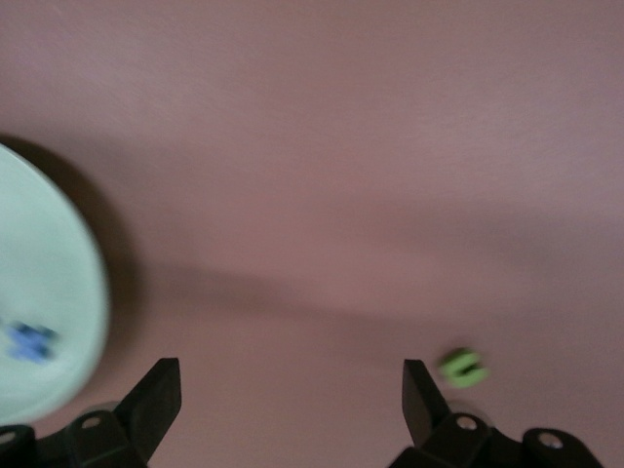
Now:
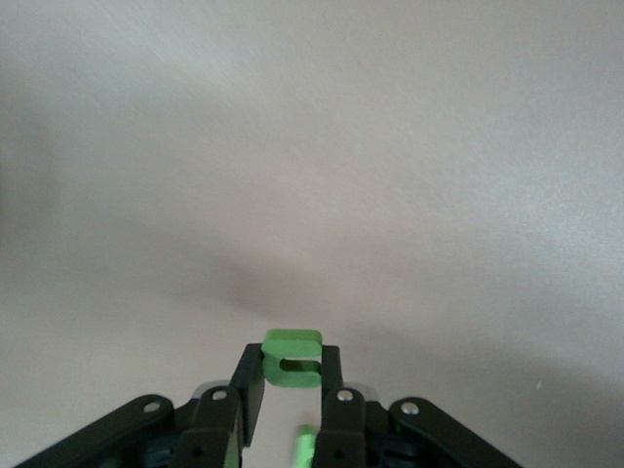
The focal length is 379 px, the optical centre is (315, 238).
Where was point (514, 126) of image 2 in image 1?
[566, 113]
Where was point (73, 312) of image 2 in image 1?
[230, 357]
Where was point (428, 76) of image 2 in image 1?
[488, 91]
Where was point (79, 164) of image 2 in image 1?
[213, 234]
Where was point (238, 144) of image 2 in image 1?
[343, 185]
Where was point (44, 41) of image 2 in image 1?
[168, 142]
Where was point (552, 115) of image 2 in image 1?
[596, 96]
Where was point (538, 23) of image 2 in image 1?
[569, 27]
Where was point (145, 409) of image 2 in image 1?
on the gripper
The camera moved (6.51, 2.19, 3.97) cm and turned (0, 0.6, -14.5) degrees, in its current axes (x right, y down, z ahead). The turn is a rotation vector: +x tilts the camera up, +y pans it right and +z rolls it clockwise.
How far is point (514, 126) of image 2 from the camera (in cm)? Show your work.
In image 1: (566, 113)
Lens distortion: small
Corrected for the turn = (566, 113) rotated by (0, -0.6, 14.5) degrees = (583, 180)
Disparity in x = 583 - 514 = 69 px
Pixels from centre = 583 - 315 = 268 px
Depth = (focal length * move right - pixels from centre * move ahead) / disparity = (379 * 6.51 - 268 * 3.97) / 69 = (2467.29 - 1063.96) / 69 = 1403.33 / 69 = 20.3 cm
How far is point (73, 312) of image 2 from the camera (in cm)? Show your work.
In image 1: (230, 357)
Lens distortion: small
Corrected for the turn = (230, 357) rotated by (0, -0.6, 14.5) degrees = (199, 332)
Disparity in x = 199 - 73 = 126 px
Pixels from centre = 199 - 315 = -116 px
Depth = (focal length * move right - pixels from centre * move ahead) / disparity = (379 * 6.51 - (-116) * 3.97) / 126 = (2467.29 - (-460.52)) / 126 = 2927.81 / 126 = 23.2 cm
